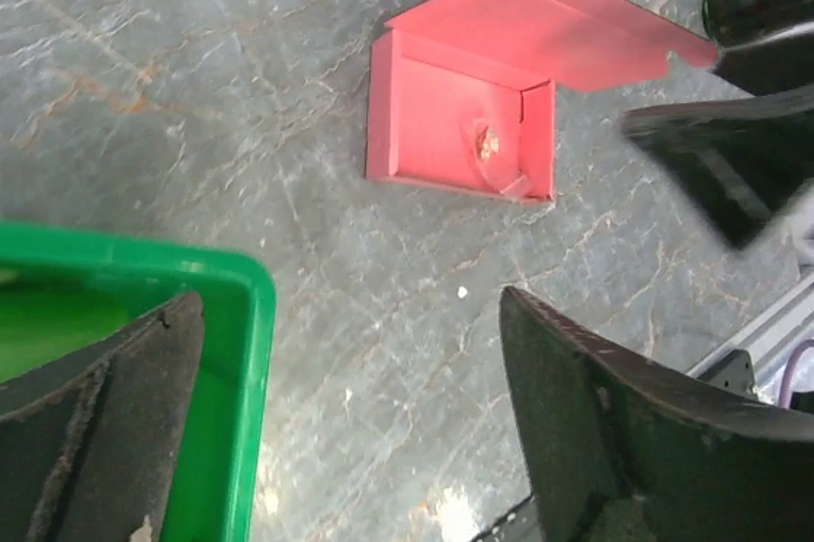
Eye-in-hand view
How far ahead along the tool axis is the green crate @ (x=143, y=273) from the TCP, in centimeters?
approx. 4.0 cm

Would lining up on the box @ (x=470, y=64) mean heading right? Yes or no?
yes

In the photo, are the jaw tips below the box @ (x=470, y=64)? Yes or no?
yes

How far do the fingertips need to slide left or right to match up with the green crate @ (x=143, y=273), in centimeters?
left by 7.5 cm

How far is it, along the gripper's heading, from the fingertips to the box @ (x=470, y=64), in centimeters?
approx. 21.5 cm

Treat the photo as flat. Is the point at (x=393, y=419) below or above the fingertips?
below

